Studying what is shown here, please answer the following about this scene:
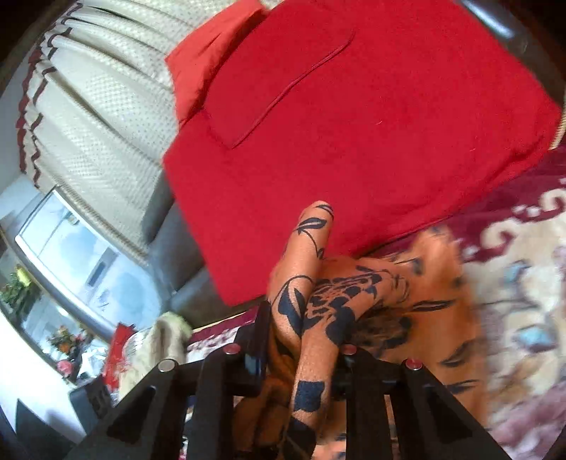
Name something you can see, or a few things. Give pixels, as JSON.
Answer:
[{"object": "window", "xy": [78, 255]}, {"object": "cream curtain", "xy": [106, 92]}, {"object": "orange cloth", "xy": [318, 301]}]

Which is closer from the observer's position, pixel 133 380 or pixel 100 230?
pixel 133 380

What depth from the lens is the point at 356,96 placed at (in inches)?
10.56

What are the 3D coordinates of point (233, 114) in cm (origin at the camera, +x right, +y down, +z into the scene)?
(-11.6, -30.1, 41.1)

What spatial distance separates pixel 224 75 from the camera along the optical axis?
388 mm

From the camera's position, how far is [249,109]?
0.386 metres

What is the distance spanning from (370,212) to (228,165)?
1.077 ft

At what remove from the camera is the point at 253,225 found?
45.6cm

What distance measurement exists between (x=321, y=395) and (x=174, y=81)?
893 mm

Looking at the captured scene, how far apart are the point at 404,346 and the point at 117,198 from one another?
4.566ft

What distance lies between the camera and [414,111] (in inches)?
8.92

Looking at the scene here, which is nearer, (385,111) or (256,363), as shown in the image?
(256,363)

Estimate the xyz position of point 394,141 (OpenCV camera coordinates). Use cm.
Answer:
(15.8, -15.5, 25.8)

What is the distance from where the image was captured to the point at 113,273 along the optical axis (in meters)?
1.082

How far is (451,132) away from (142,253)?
1600 mm

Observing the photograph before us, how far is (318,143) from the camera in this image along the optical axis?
329 mm

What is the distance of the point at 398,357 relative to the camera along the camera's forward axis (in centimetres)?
14.7

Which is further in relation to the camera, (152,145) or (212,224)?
(152,145)
